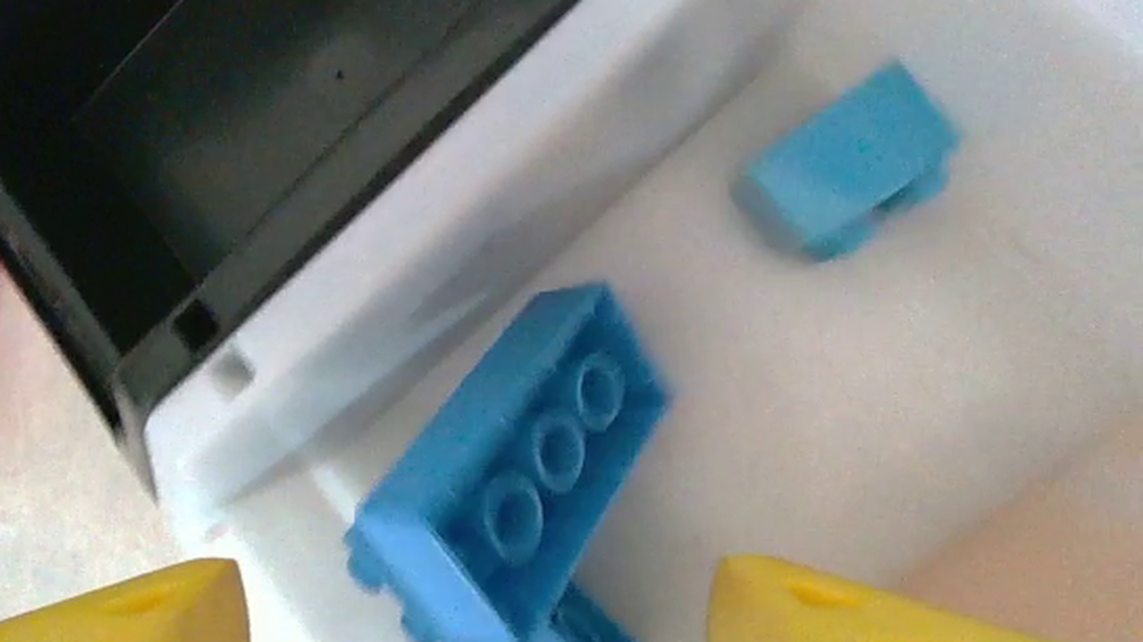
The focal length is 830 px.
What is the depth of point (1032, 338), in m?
0.164
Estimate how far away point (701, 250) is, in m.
0.183
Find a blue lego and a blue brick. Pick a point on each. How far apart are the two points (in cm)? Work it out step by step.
Blue lego: at (865, 160), depth ≈ 14.6 cm
Blue brick: at (479, 523), depth ≈ 13.5 cm
Offset across the image ≈ 9.2 cm
Depth offset = 14.6 - 13.5 = 1.1 cm
Distance = sqrt(offset across the image^2 + depth offset^2) = sqrt(9.2^2 + 1.1^2) = 9.3 cm
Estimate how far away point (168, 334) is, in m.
0.129
